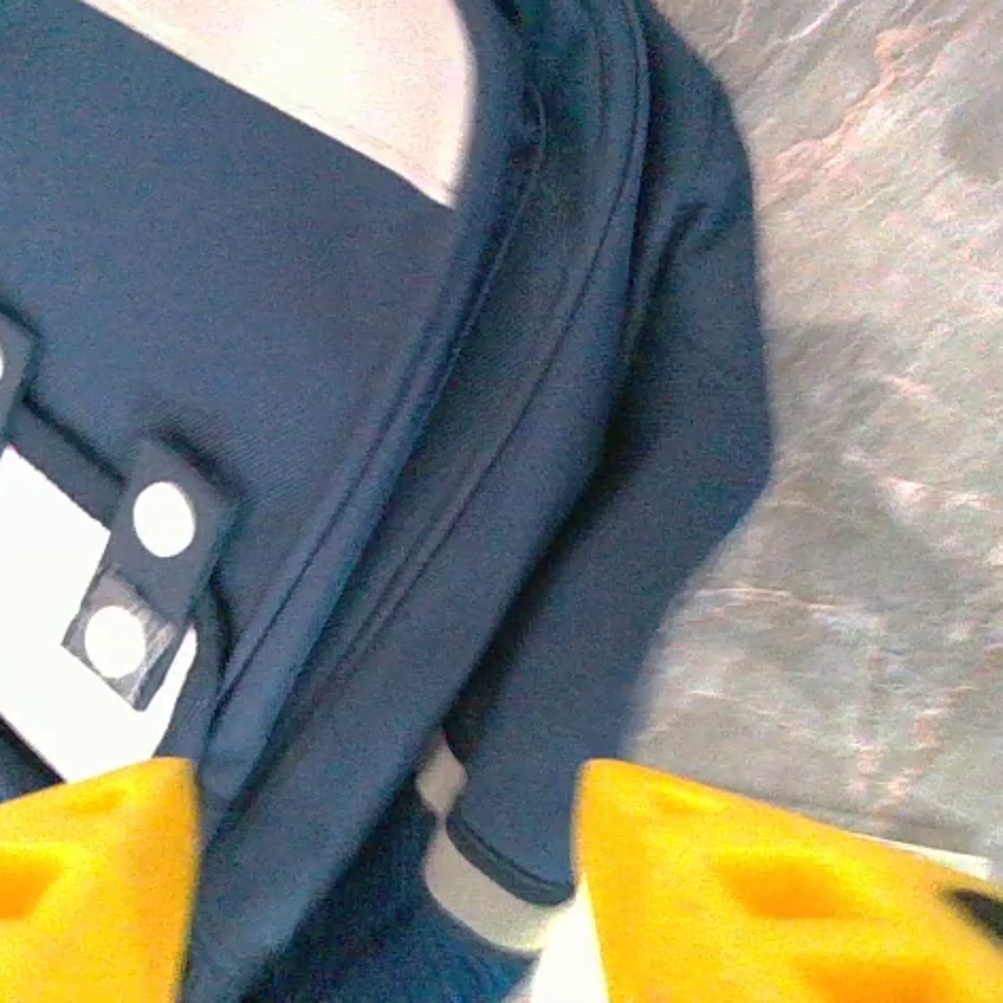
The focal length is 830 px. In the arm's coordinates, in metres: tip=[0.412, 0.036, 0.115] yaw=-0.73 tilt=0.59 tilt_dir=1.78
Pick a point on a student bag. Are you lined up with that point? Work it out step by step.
Student bag: pixel (230, 302)
Going straight down, the gripper lands at: (536, 665)
Error right in the image ≈ -0.060 m
Error up in the image ≈ 0.062 m
Image right, in the arm's axes = (cos(yaw), sin(yaw)) = (cos(-0.73), sin(-0.73)) = (0.745, -0.667)
Image up, in the arm's axes = (-sin(yaw), cos(yaw)) = (0.667, 0.745)
Move = error right * image right + error up * image up = -0.060 * (0.745, -0.667) + 0.062 * (0.667, 0.745) = (-0.003, 0.086) m
Goal = tip + move = (0.412, 0.036) + (-0.003, 0.086) = (0.409, 0.122) m
Distance to move = sqrt((-0.003)^2 + 0.086^2) = 0.086 m
Lined up (within 0.02 m)? 0.086 >= 0.02, so no
